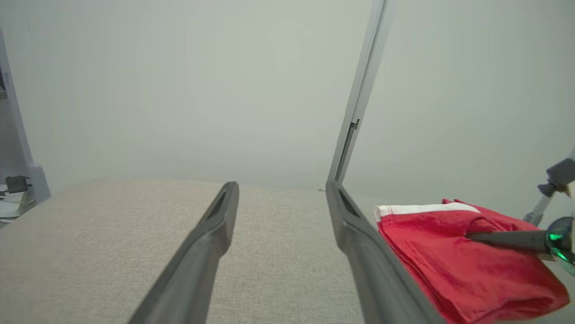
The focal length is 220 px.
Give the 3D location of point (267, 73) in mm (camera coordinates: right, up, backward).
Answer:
(-59, 290, -647)

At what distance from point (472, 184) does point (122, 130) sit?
129.6cm

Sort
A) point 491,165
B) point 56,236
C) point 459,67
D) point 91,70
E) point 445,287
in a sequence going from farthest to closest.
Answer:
point 491,165, point 459,67, point 91,70, point 56,236, point 445,287

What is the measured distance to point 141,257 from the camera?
0.840 ft

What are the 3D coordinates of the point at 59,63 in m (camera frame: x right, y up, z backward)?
(-0.611, 0.289, -0.555)

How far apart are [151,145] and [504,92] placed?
1.22m

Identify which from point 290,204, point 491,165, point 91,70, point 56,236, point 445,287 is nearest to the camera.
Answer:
point 445,287

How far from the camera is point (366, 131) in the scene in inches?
30.35

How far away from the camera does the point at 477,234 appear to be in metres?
0.28

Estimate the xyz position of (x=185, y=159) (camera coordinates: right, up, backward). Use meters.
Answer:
(-0.333, 0.041, -0.714)

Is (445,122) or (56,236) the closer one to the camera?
(56,236)

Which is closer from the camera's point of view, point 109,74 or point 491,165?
point 109,74

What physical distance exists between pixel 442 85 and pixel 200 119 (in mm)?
799

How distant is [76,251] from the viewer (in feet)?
0.82

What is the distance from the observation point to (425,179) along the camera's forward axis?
867mm

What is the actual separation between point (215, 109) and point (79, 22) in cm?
39.3

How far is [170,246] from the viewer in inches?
10.90

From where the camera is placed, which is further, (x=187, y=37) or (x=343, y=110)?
(x=343, y=110)

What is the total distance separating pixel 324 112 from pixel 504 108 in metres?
0.68

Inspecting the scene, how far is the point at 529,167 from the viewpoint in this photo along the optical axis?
879mm

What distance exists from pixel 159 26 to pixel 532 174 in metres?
1.48

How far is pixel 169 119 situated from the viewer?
660 mm

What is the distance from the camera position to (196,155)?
714 millimetres
